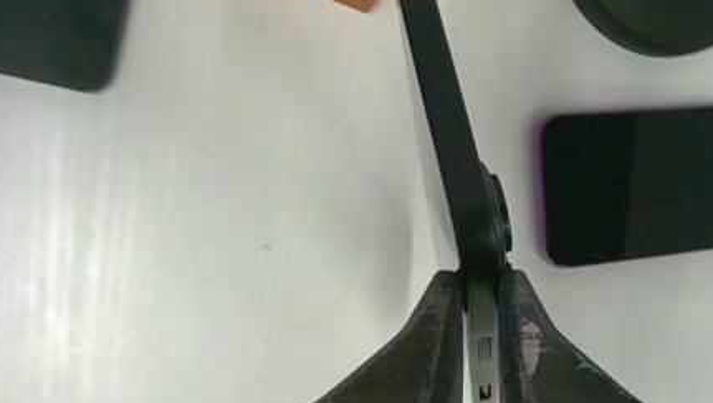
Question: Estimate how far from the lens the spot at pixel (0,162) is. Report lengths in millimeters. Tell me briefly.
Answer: About 296 mm from the camera.

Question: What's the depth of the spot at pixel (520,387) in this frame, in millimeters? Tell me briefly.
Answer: About 85 mm.

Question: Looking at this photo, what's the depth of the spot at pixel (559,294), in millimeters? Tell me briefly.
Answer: That's 324 mm.

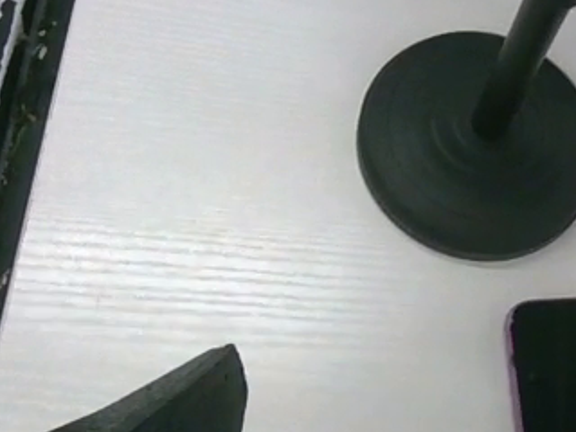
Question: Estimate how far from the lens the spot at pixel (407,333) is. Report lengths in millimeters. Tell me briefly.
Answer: About 325 mm from the camera.

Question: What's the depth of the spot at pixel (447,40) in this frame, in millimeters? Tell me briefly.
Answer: About 365 mm.

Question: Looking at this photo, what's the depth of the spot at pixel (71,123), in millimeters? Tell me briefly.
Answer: That's 363 mm.

